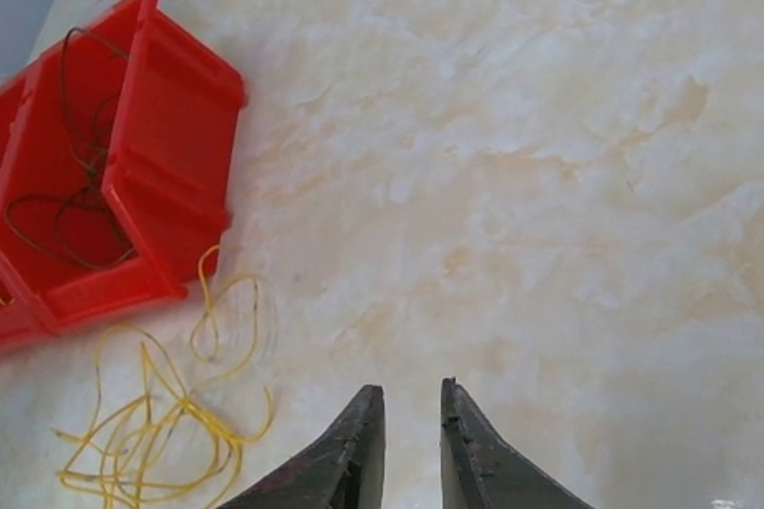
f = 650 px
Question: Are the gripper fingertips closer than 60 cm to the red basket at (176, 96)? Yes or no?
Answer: yes

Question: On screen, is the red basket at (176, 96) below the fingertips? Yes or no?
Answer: no

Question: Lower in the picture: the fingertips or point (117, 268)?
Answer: the fingertips

